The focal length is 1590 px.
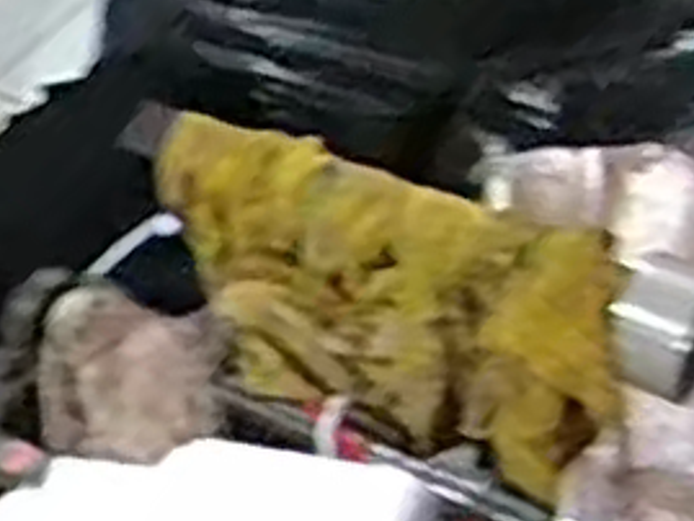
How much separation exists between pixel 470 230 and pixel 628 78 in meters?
0.76

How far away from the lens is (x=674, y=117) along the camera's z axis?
1.80 meters

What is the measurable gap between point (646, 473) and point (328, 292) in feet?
0.99

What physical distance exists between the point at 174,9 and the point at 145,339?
2.476ft

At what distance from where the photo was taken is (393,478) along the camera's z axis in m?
0.98

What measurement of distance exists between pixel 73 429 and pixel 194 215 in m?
0.18

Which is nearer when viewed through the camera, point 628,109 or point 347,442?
point 347,442

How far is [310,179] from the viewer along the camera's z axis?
3.498 feet

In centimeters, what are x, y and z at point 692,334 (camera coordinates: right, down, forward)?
(21.5, 4.6, 98.4)

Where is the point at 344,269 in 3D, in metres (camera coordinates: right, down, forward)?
(-0.002, 0.006, 1.085)

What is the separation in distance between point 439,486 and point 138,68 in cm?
93.0

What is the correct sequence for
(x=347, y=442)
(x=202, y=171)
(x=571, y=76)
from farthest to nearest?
(x=571, y=76) → (x=202, y=171) → (x=347, y=442)

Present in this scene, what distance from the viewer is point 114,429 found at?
1085mm

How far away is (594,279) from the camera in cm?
100.3

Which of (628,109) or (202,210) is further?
(628,109)

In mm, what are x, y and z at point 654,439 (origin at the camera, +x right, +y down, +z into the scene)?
(242, 141, 1247)

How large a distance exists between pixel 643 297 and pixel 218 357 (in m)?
0.28

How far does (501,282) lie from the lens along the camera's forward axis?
1.01 m

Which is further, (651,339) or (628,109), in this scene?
(628,109)

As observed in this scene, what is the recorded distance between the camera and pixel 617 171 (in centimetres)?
147.3

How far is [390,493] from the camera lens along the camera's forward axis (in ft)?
3.23

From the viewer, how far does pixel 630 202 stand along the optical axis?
4.923ft

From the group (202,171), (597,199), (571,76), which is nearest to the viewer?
(202,171)
